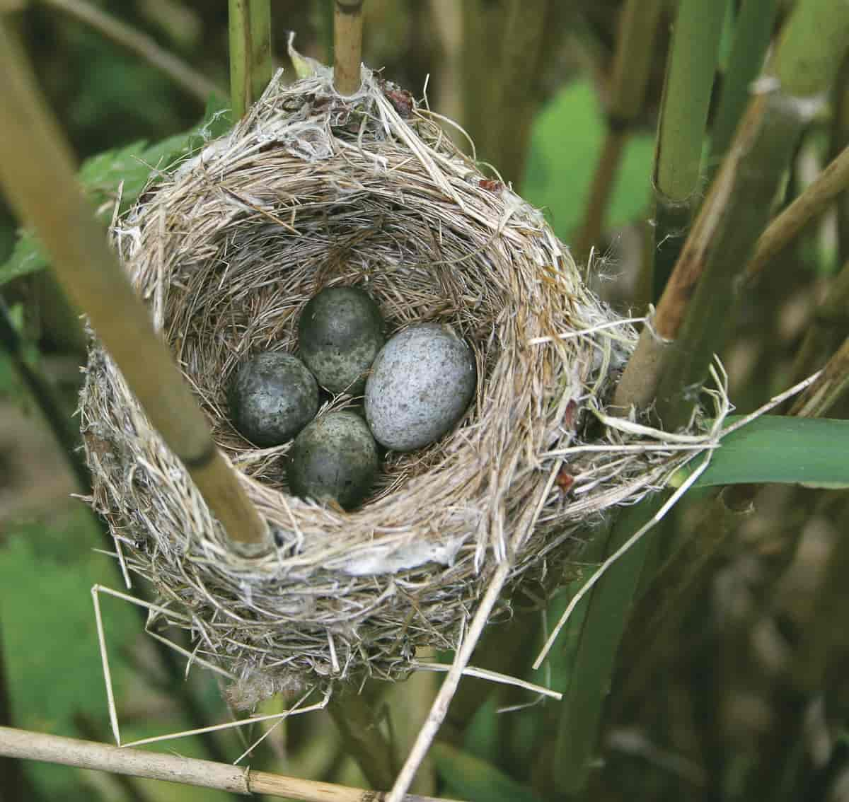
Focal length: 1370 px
Input: Tell me the distance from the viewpoint to the large speckled egg at <419, 386>. No need to be exact.
Output: ~0.25 m.
Input: Tell me: the bird nest at <423, 501> or the egg clutch at <353, 368>, which is nearer the camera?
Output: The bird nest.
Input: how far is the bird nest at <423, 501> from the point at <422, 290> in real life
No need to be exact.
Output: ~0.07 m.
Input: Can you tell how far the point at <455, 547> is from the camera? No need to be exact.
Output: ~0.20 m.
Input: Give me the depth of the point at <458, 567>. No need to be exact.
Output: ~0.20 m.
Input: How far from the camera would you say the point at <422, 290> is? No need to be exact.
Output: ~0.27 m.
Input: Checking: how far is the point at <294, 566> from my camera right now? No need to be exact.
Output: ~0.20 m.
